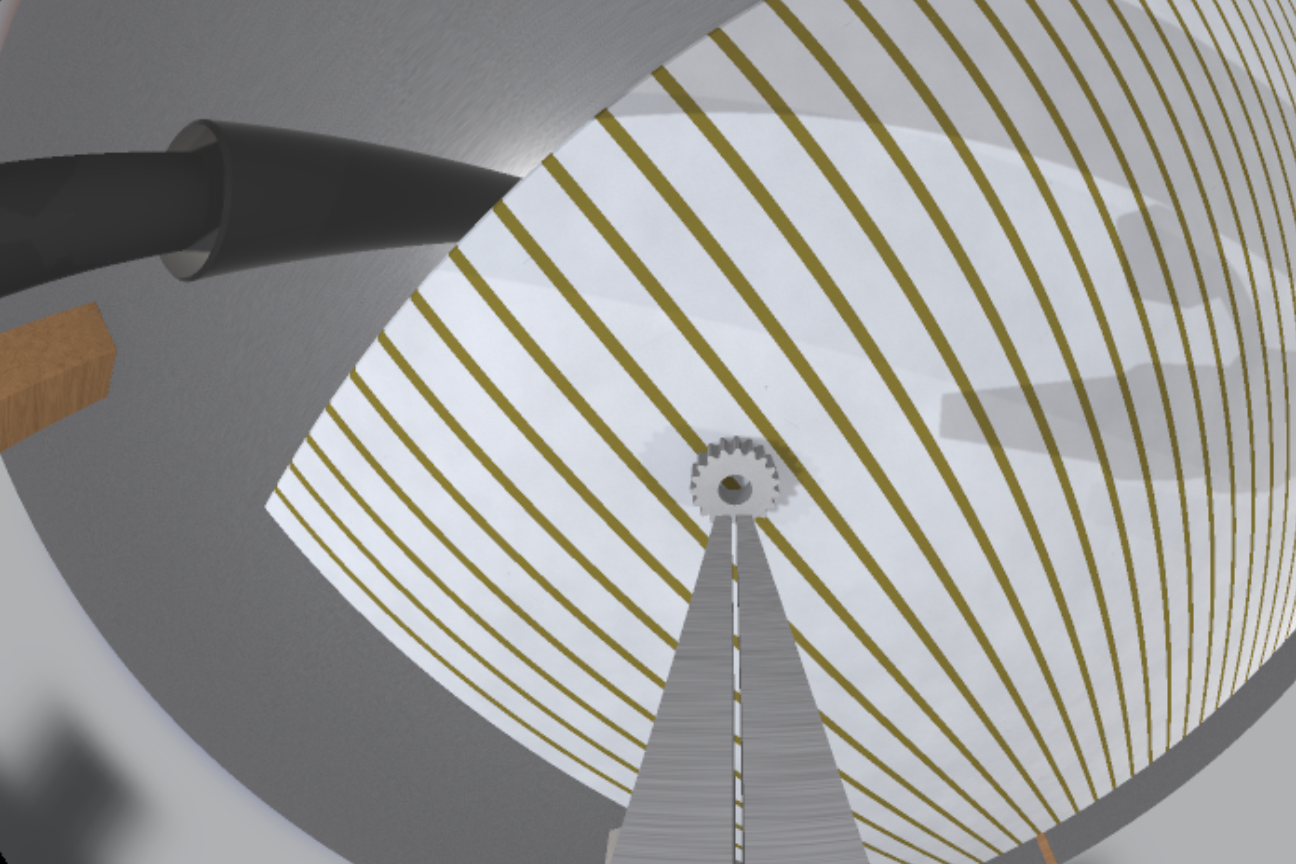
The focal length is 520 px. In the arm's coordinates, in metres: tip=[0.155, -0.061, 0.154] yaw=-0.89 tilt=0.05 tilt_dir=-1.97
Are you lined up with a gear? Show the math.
Gear: pixel (734, 464)
Spot straight below the gripper: (724, 401)
Offset right in the picture ≈ 0.003 m
Offset up in the picture ≈ -0.023 m
Picture right, in the arm's axes = (cos(yaw), sin(yaw)) = (cos(-0.89), sin(-0.89)) = (0.629, -0.777)
Picture up, in the arm's axes = (-sin(yaw), cos(yaw)) = (0.777, 0.629)
Move = offset right × picture right + offset up × picture up = 0.003 × (0.629, -0.777) + (-0.023) × (0.777, 0.629) = (-0.016, -0.017) m
Goal = tip + move = (0.155, -0.061) + (-0.016, -0.017) = (0.139, -0.078) m
Distance to move = √((-0.016)² + (-0.017)²) = 0.023 m
Lined up (within 0.02 m)? 0.023 ≥ 0.02, so no
